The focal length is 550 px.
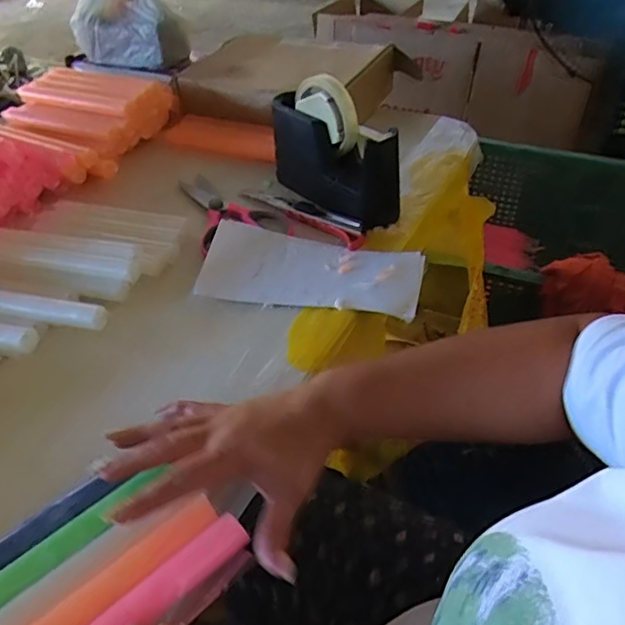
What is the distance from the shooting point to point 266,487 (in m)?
0.360

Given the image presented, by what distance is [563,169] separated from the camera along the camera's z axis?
3.099 ft

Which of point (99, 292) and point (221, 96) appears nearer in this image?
point (99, 292)

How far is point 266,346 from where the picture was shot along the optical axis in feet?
1.610

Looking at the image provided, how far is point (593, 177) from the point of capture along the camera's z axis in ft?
3.098

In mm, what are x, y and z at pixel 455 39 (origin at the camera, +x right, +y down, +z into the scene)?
(424, -810, 1635)

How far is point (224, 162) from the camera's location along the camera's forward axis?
751 millimetres

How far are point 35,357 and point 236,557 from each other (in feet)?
0.947

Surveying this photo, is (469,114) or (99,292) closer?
(99,292)

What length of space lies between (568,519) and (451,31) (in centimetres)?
171.3

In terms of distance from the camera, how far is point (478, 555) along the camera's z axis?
27.4cm

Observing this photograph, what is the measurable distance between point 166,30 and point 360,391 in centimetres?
75.2

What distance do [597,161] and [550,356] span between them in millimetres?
704

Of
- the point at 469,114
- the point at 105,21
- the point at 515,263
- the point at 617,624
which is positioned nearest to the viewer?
the point at 617,624

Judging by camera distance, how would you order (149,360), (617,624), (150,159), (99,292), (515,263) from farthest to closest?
(515,263) > (150,159) > (99,292) > (149,360) > (617,624)

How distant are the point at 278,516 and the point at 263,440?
1.93 inches

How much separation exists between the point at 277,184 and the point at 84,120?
0.957 feet

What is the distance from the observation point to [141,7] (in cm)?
87.4

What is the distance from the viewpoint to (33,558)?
0.342 metres

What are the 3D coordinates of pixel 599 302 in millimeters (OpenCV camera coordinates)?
(358, -13, 688)

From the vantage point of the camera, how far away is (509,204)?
3.535 feet

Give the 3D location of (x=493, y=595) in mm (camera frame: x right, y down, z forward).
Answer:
(79, 123, 240)

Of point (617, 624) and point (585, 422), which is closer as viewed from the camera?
point (617, 624)
